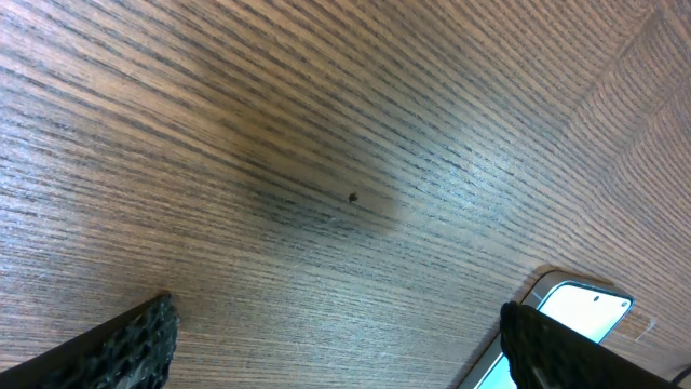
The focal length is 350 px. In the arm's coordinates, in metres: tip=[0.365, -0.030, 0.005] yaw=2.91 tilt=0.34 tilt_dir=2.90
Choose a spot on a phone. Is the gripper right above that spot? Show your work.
Phone: pixel (584, 303)
Going straight down, the gripper lands at: (323, 276)
Error right in the picture ≈ 0.123 m
Error up in the picture ≈ -0.043 m
Picture right, in the arm's axes = (cos(yaw), sin(yaw)) = (cos(2.91), sin(2.91)) = (-0.973, 0.230)
Picture up, in the arm's axes = (-sin(yaw), cos(yaw)) = (-0.230, -0.973)
Move = error right · picture right + error up · picture up = 0.123 · (-0.973, 0.230) + (-0.043) · (-0.230, -0.973) = (-0.110, 0.070) m
Target = tip + move = (0.365, -0.030) + (-0.110, 0.070) = (0.255, 0.040) m
Distance to move = √((-0.110)² + 0.070²) = 0.130 m
Lined up (within 0.02 m)? 0.130 ≥ 0.02, so no
